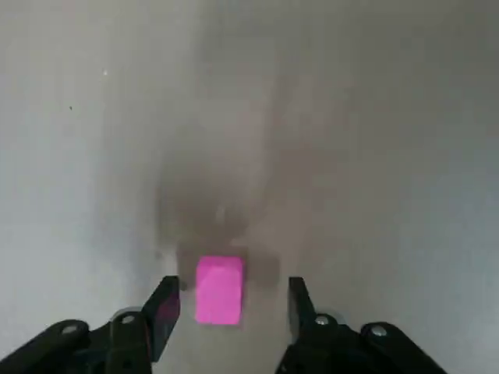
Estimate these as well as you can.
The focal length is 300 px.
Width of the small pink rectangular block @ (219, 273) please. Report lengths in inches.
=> 0.9 inches
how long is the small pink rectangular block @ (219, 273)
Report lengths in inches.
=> 1.4 inches
